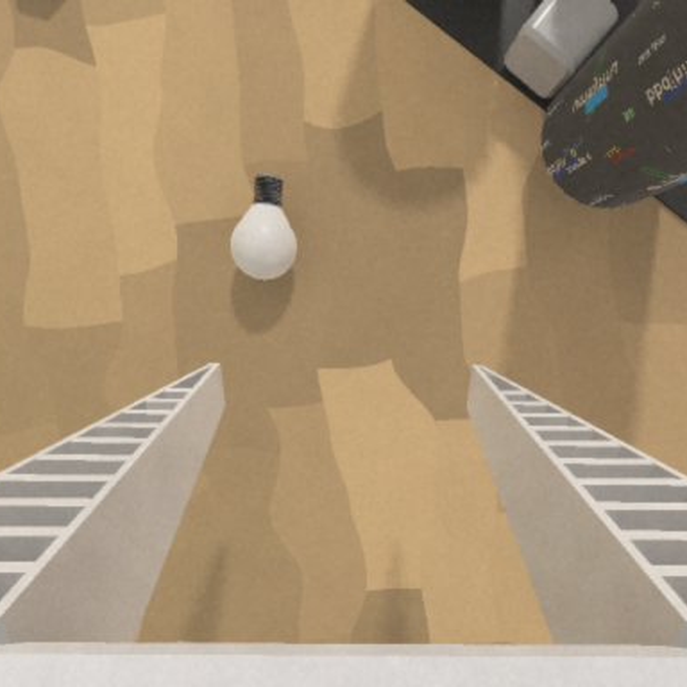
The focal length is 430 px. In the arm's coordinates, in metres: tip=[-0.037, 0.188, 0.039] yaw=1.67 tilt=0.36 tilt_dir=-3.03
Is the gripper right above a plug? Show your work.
Plug: at (559, 42)
Spot straight below the gripper: (347, 362)
Gap right in the image ≈ 0.088 m
Gap up in the image ≈ 0.141 m
Image right, in the arm's axes = (cos(yaw), sin(yaw)) = (cos(1.67), sin(1.67)) = (-0.099, 0.995)
Image up, in the arm's axes = (-sin(yaw), cos(yaw)) = (-0.995, -0.099)
Move = gap right × image right + gap up × image up = 0.088 × (-0.099, 0.995) + 0.141 × (-0.995, -0.099) = (-0.149, 0.074) m
Goal = tip + move = (-0.037, 0.188) + (-0.149, 0.074) = (-0.186, 0.262) m
Distance to move = √((-0.149)² + 0.074²) = 0.166 m
Lined up (within 0.02 m)? 0.166 ≥ 0.02, so no
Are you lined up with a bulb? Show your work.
Bulb: at (265, 233)
Spot straight below the gripper: (347, 362)
Gap right in the image ≈ -0.036 m
Gap up in the image ≈ 0.060 m
Image right, in the arm's axes = (cos(yaw), sin(yaw)) = (cos(1.67), sin(1.67)) = (-0.099, 0.995)
Image up, in the arm's axes = (-sin(yaw), cos(yaw)) = (-0.995, -0.099)
Move = gap right × image right + gap up × image up = -0.036 × (-0.099, 0.995) + 0.060 × (-0.995, -0.099) = (-0.056, -0.042) m
Goal = tip + move = (-0.037, 0.188) + (-0.056, -0.042) = (-0.093, 0.146) m
Distance to move = √((-0.056)² + (-0.042)²) = 0.070 m
Lined up (within 0.02 m)? 0.070 ≥ 0.02, so no
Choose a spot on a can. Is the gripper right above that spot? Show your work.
Can: at (678, 97)
Spot straight below the gripper: (347, 362)
Gap right in the image ≈ 0.099 m
Gap up in the image ≈ 0.090 m
Image right, in the arm's axes = (cos(yaw), sin(yaw)) = (cos(1.67), sin(1.67)) = (-0.099, 0.995)
Image up, in the arm's axes = (-sin(yaw), cos(yaw)) = (-0.995, -0.099)
Move = gap right × image right + gap up × image up = 0.099 × (-0.099, 0.995) + 0.090 × (-0.995, -0.099) = (-0.099, 0.090) m
Goal = tip + move = (-0.037, 0.188) + (-0.099, 0.090) = (-0.136, 0.278) m
Distance to move = √((-0.099)² + 0.090²) = 0.134 m
Lined up (within 0.02 m)? 0.134 ≥ 0.02, so no
